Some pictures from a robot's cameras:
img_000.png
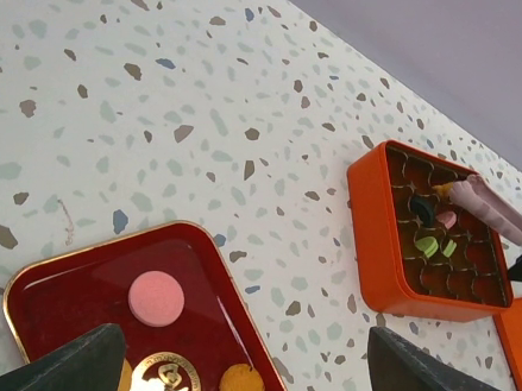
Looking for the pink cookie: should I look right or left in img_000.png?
left
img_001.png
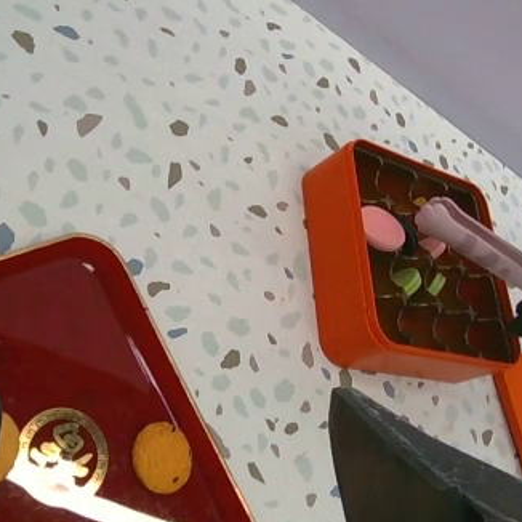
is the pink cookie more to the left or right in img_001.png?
right
